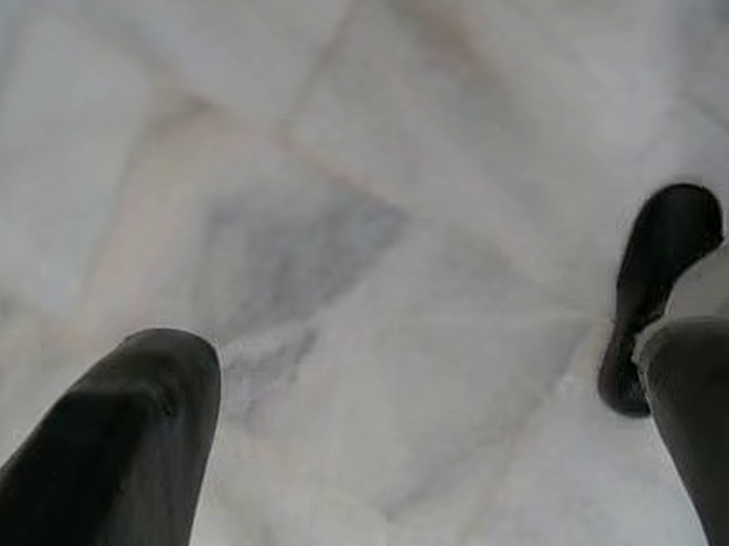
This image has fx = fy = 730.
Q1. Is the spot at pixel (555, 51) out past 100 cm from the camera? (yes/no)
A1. no

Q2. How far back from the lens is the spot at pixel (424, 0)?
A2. The camera is 62.1 cm from the spot at pixel (424, 0).

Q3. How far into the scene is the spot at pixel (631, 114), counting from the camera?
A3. Close to 59.4 cm.

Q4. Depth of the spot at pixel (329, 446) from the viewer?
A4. It's roughly 65.5 cm from the lens.

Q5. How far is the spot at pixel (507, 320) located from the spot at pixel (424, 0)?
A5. It comes to 27.8 cm.

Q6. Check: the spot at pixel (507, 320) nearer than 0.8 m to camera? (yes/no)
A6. yes

